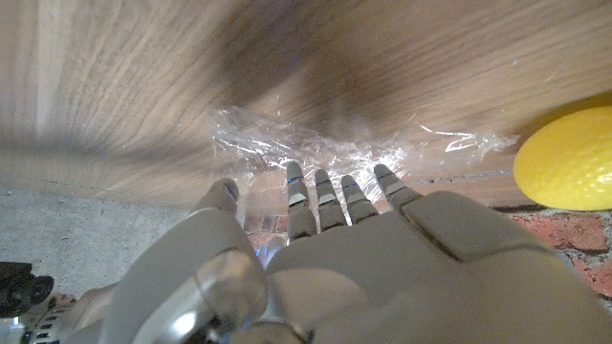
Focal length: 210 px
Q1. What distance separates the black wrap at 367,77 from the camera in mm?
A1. I'd need a view that shows the black wrap, and this one doesn't.

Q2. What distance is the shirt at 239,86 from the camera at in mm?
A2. The camera can't see the shirt from here.

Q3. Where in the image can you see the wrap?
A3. 316,143

